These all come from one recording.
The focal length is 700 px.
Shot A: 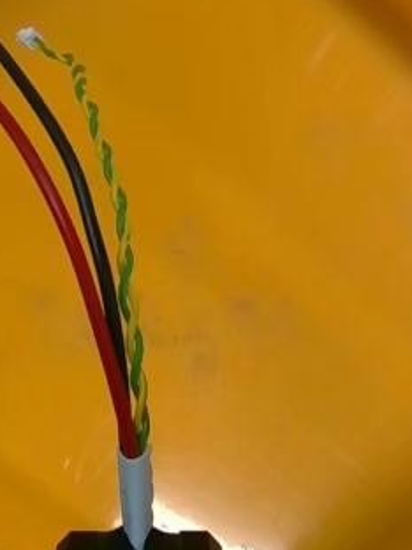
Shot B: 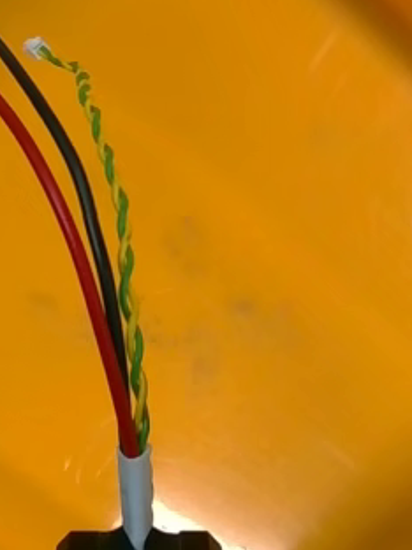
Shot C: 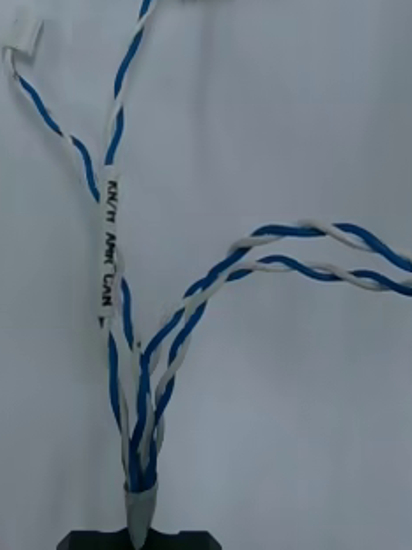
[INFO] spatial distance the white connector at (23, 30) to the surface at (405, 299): 84 mm
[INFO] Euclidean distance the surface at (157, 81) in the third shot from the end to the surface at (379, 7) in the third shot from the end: 76 mm
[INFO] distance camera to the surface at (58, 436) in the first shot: 281 mm
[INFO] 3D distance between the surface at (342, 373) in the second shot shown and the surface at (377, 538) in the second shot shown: 82 mm
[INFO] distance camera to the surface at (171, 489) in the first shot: 293 mm
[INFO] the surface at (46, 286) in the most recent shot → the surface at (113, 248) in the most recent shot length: 15 mm
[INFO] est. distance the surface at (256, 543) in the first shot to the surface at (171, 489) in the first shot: 45 mm
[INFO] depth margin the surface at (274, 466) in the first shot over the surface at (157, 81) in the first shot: 61 mm
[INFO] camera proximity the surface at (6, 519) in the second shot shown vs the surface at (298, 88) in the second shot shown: The surface at (298, 88) in the second shot shown
